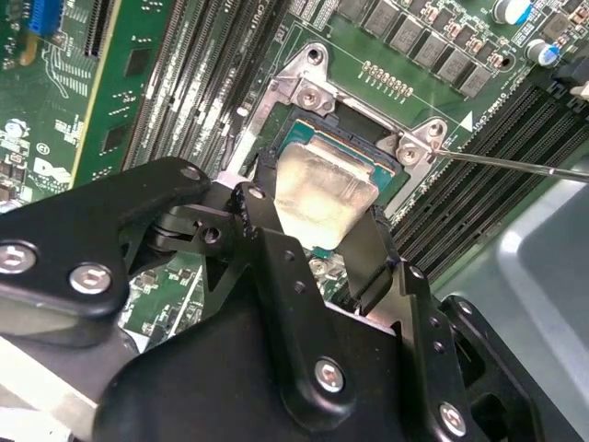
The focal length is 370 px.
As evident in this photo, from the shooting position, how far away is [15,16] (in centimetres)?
10.9

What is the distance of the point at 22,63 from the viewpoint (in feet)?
0.403

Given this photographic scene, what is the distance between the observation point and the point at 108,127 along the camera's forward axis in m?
0.124

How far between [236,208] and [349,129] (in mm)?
63

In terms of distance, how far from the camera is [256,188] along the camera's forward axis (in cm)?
11.7

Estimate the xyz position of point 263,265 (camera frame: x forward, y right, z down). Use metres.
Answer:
(0.082, -0.006, 0.010)

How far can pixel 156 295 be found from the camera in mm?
204

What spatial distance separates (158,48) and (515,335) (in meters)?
0.176

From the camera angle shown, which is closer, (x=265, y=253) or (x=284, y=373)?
(x=284, y=373)

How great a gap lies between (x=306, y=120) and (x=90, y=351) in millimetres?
107

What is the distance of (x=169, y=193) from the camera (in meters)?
0.093

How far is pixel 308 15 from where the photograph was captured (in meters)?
0.123

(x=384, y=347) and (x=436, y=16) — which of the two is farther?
(x=436, y=16)

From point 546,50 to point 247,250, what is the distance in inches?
4.76

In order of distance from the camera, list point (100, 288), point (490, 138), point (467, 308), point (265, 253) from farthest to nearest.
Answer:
point (490, 138)
point (467, 308)
point (265, 253)
point (100, 288)

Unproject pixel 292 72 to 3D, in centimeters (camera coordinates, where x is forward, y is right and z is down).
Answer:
(13.3, 0.0, -5.4)

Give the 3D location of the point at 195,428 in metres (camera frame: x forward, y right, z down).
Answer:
(0.051, -0.014, 0.030)

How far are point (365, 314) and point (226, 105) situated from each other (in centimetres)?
9.2

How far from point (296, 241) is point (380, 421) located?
0.044 metres

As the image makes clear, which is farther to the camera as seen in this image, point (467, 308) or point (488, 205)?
point (488, 205)

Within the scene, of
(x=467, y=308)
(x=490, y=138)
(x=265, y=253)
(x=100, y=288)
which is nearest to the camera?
(x=100, y=288)

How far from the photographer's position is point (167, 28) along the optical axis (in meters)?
0.123

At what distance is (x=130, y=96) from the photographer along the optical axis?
0.125 m
